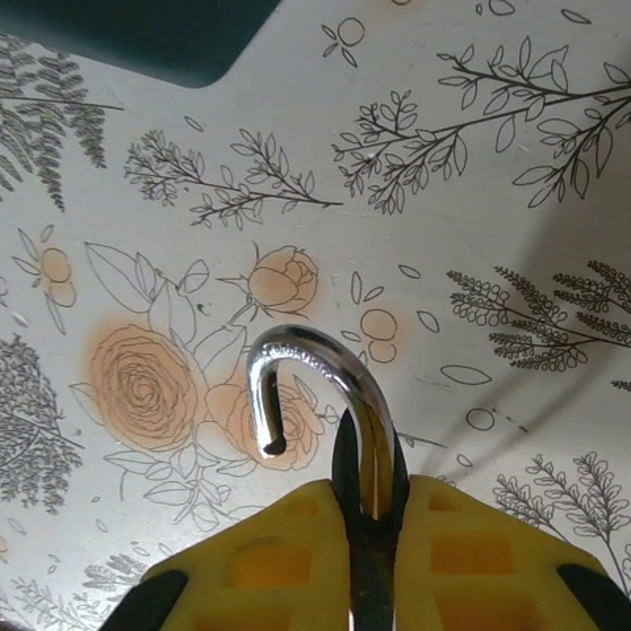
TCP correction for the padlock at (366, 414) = 0.1 centimetres left, then 2.2 centimetres up
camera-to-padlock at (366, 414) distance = 8.3 centimetres
